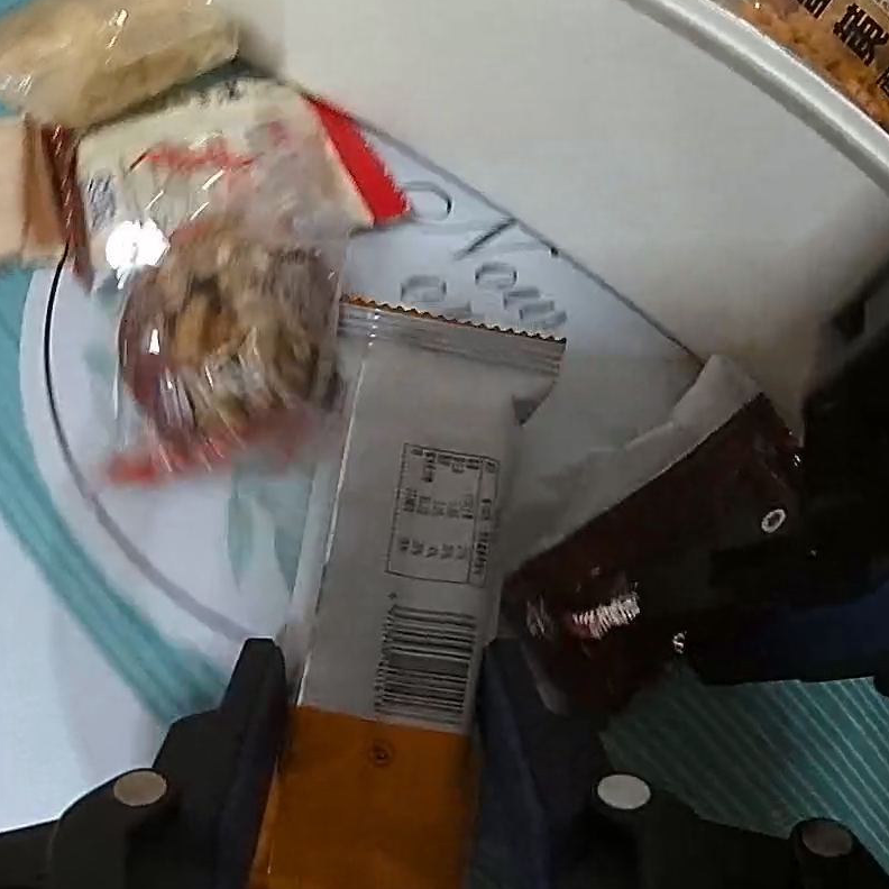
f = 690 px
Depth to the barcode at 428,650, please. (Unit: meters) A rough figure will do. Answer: 0.11 meters
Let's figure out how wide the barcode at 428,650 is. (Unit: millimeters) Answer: 14 millimeters
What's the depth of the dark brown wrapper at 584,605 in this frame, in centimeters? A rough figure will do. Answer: 12 centimeters
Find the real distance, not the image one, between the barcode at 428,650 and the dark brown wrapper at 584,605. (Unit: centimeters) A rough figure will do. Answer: 4 centimeters
